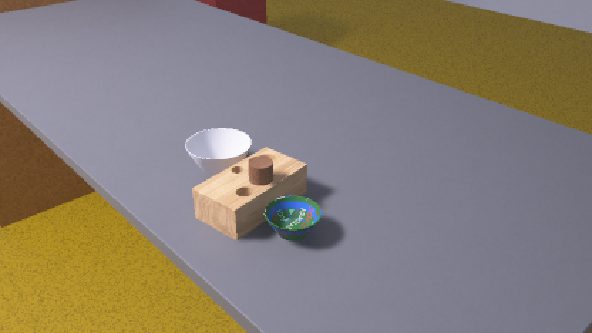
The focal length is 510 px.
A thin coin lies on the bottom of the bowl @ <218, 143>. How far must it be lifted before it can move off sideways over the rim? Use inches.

2

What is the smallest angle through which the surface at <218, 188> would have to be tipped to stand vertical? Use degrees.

90

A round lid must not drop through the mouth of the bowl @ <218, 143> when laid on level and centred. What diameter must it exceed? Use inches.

4

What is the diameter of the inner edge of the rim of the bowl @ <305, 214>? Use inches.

3

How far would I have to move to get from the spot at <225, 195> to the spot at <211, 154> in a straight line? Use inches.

8

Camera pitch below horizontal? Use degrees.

31

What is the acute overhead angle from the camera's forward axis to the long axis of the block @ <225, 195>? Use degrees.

39

